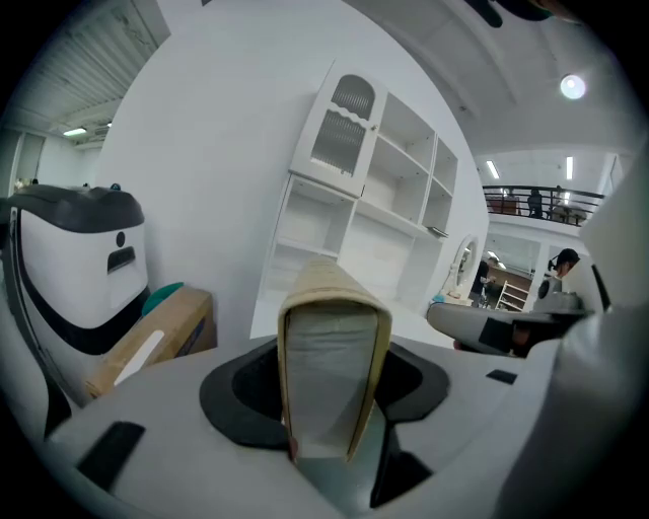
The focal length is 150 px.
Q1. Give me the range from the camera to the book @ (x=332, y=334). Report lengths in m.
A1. 0.074 metres

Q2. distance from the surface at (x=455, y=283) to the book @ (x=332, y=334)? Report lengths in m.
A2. 1.951 metres

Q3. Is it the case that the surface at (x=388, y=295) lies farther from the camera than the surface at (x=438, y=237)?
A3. Yes

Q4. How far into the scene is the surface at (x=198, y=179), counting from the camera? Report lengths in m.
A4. 0.577 metres

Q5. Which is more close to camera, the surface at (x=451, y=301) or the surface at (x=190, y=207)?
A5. The surface at (x=190, y=207)

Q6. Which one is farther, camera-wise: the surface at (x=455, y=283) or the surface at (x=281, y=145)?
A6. The surface at (x=455, y=283)

